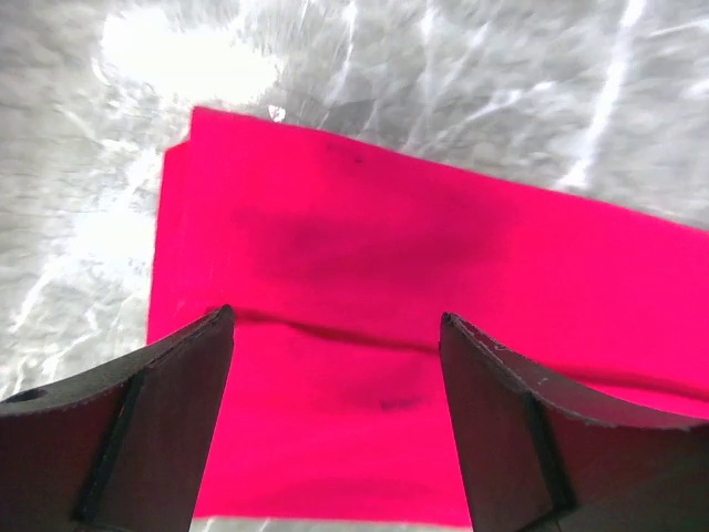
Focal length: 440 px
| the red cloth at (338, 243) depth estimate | 0.205 m |
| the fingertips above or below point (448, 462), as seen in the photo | above |
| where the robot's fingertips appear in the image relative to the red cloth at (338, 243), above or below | below |
